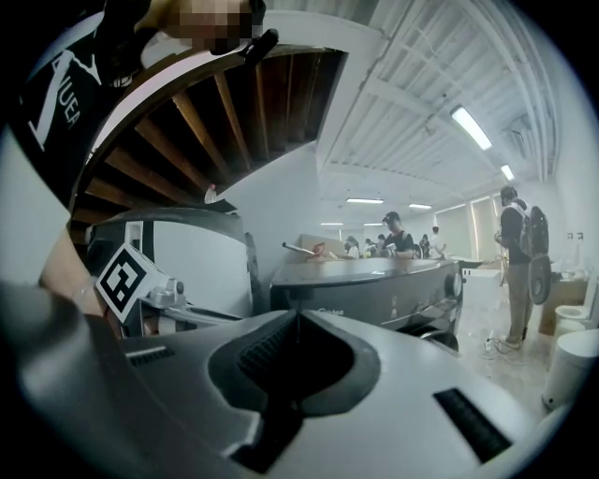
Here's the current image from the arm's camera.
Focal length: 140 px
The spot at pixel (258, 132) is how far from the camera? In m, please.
1.17 m
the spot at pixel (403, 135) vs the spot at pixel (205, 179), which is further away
The spot at pixel (403, 135)
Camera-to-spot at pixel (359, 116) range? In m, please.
1.42 m
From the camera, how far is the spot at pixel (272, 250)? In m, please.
1.67 m
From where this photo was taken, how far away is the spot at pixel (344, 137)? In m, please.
1.81 m
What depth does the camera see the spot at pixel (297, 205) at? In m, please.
1.77 m
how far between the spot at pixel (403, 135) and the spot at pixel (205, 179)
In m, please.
2.85 m
